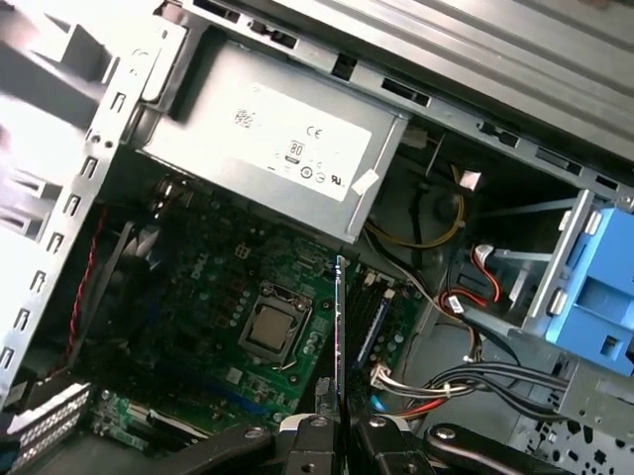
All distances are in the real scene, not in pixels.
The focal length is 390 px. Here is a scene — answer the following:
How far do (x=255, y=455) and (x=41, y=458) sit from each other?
1.005ft

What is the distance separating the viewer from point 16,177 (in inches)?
13.75

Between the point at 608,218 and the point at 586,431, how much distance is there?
0.672 ft

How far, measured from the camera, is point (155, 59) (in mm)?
207

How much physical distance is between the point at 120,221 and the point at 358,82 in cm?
15.7

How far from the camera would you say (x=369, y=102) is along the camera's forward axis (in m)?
0.220

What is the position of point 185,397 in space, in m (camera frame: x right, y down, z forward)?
(-0.107, 0.128, 0.323)

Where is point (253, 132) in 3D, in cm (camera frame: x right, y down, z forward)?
(-3.5, -6.2, 22.0)

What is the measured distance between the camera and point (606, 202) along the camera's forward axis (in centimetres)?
21.8

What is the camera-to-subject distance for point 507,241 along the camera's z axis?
29.4 cm

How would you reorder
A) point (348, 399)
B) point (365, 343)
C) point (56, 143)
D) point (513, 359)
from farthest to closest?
1. point (56, 143)
2. point (365, 343)
3. point (513, 359)
4. point (348, 399)

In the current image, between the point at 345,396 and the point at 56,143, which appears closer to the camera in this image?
the point at 345,396

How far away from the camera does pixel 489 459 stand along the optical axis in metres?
0.099

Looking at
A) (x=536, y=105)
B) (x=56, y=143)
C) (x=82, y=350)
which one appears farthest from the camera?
(x=56, y=143)

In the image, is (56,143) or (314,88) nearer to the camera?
(314,88)

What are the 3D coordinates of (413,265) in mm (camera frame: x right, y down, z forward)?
(92, 22, 372)

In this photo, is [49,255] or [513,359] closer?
[49,255]

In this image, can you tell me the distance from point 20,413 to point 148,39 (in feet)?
0.796

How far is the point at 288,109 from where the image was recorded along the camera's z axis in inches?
8.67

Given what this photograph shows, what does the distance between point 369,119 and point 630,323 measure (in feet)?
0.591

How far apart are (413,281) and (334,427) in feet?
0.847

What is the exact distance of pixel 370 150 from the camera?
0.220 m

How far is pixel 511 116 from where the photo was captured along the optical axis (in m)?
0.205
